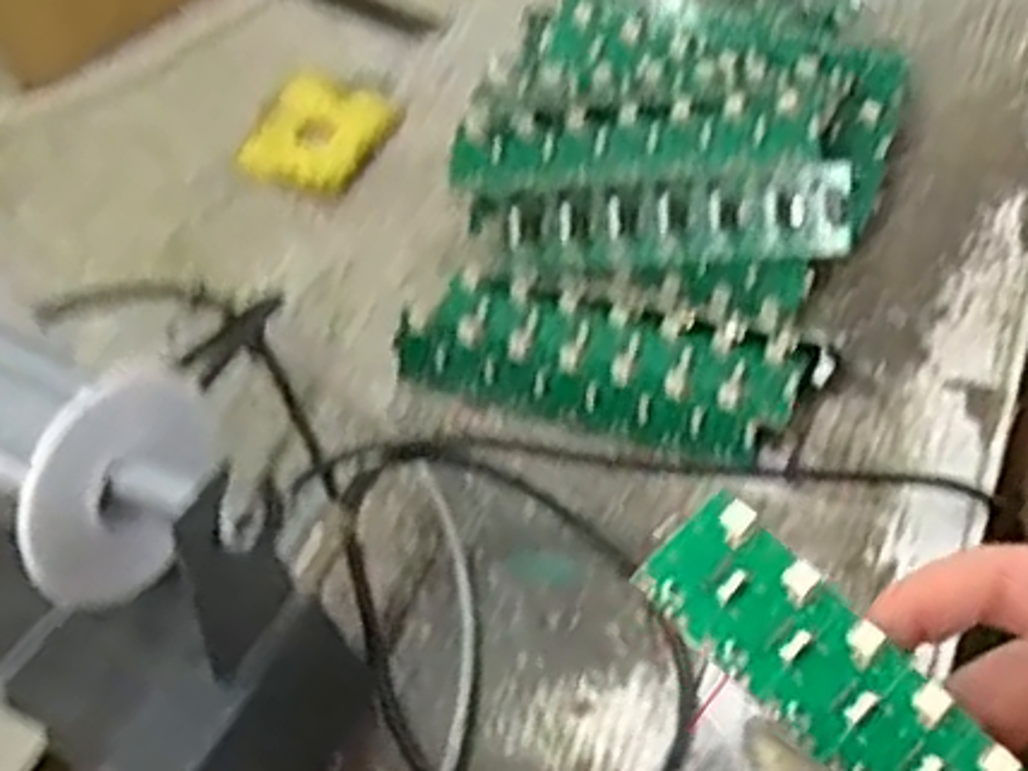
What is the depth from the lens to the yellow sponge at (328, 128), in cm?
55.8
